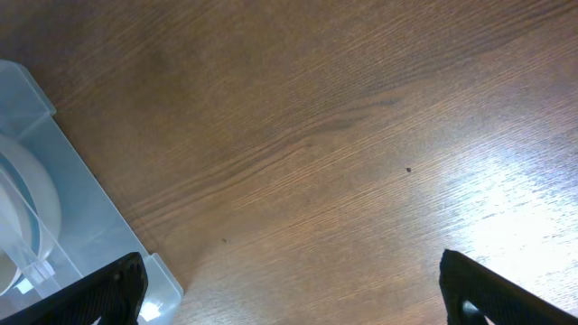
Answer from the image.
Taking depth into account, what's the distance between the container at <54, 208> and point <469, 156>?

Roughly 47 centimetres.

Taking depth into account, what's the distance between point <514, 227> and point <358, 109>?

Roughly 21 centimetres.

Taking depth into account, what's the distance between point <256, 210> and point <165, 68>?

Roughly 19 centimetres.

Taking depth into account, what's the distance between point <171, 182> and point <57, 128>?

Roughly 15 centimetres.

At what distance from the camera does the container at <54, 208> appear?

Roughly 34 centimetres.

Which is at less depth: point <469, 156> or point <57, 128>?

Point <469, 156>.

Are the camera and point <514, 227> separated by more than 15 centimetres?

Yes.

